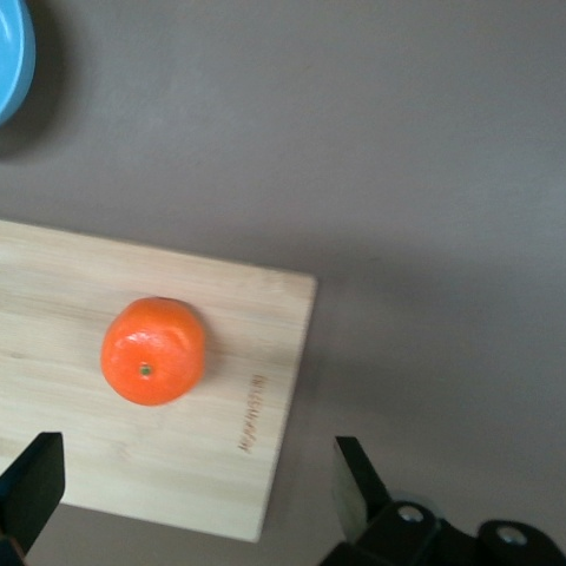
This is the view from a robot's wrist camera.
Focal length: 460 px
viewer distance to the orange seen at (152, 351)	30 cm
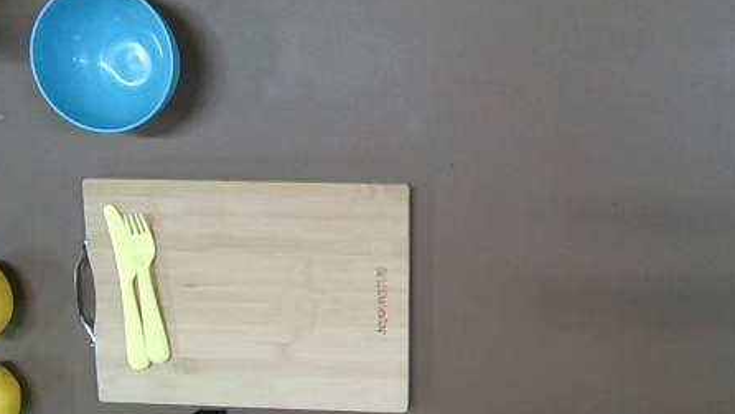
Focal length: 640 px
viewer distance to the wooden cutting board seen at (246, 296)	65 cm
